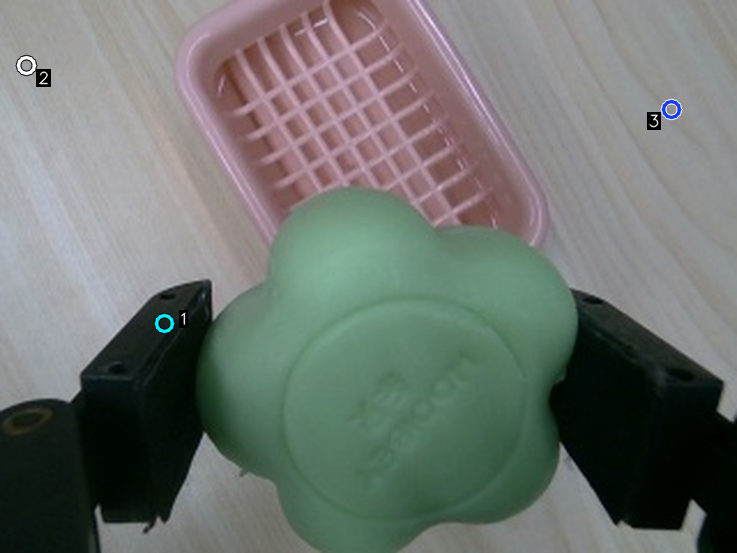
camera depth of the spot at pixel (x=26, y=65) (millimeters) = 179
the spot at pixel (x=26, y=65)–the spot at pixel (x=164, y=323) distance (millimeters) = 169
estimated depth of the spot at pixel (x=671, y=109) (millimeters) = 206
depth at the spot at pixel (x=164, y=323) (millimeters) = 75
